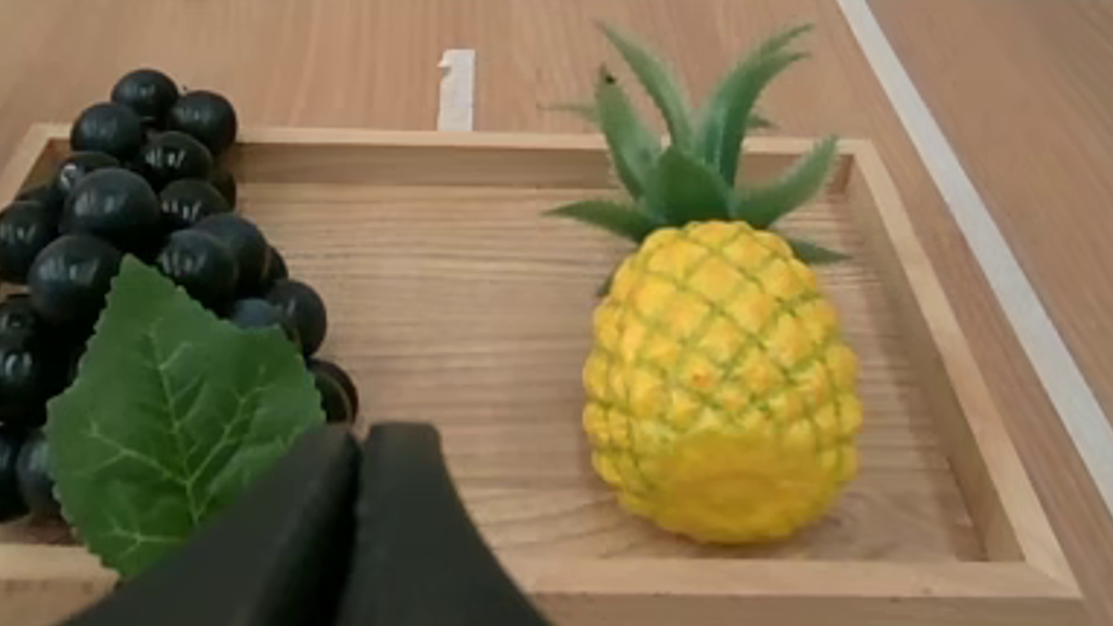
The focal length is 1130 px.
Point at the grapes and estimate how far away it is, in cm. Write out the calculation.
Pixel: (126, 228)
Edges: (73, 195), (160, 219)
Size in the image = sqrt((160 - 73)^2 + (219 - 195)^2) = 90 px
Actual size: about 2.0 cm
Depth = focal length * actual size / size in the image = 1130 * 2.0 / 90 = 25.1 cm
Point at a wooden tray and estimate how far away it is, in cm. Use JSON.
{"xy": [651, 612], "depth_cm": 22.4}
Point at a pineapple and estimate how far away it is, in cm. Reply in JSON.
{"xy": [721, 382], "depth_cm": 21.6}
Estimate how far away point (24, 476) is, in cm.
22.7
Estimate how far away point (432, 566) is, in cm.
8.4
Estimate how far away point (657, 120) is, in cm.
39.8
